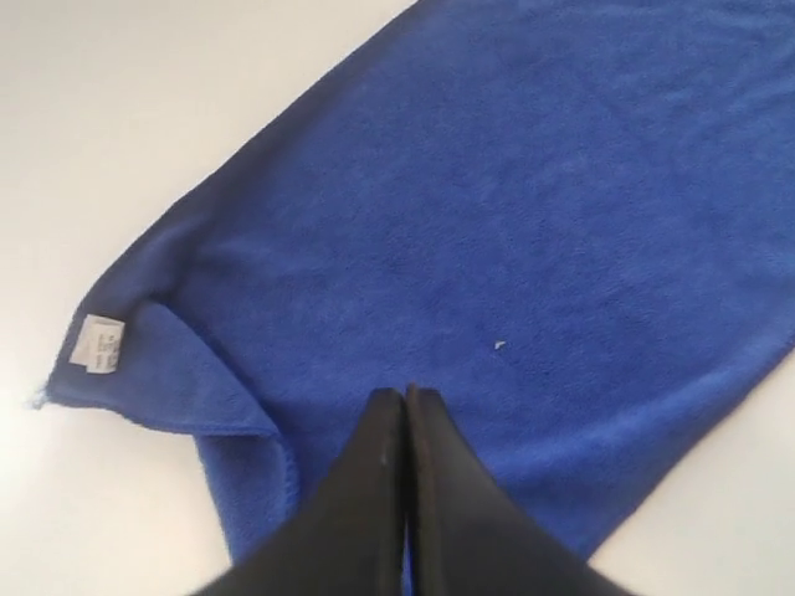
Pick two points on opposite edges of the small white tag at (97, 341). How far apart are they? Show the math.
Real size ≈ 2.8 cm
Opposite edges: (91, 373), (103, 317)
Size in the image = √((103 - 91)² + (373 - 317)²) = 57 px
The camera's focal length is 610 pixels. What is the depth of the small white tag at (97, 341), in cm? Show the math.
Distance from the camera = focal length · real size / size in the image = 610 · 2.8 / 57 = 30.0 cm
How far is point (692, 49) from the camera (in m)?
0.359
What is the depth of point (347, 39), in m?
0.402
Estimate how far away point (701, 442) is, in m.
0.294
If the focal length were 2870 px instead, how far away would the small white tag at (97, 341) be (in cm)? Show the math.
Distance from the camera = focal length · real size / size in the image = 2870 · 2.8 / 57 = 141.0 cm
